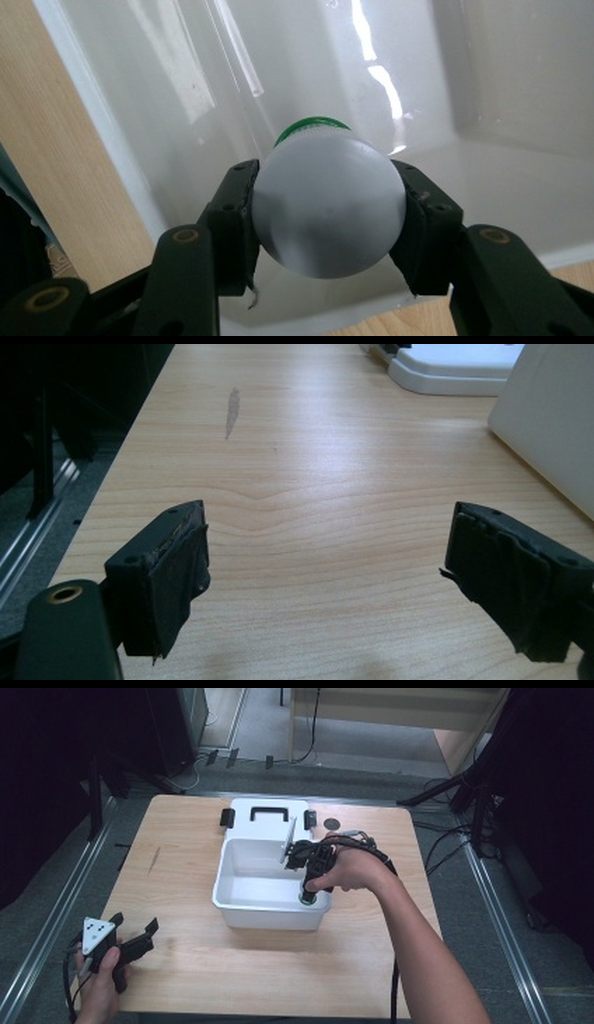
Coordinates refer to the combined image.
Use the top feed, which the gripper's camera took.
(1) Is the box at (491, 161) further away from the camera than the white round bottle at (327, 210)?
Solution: yes
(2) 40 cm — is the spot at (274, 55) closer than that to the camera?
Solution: yes
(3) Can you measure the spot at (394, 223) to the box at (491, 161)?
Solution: 11.7 cm
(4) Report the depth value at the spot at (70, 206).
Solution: 23.1 cm
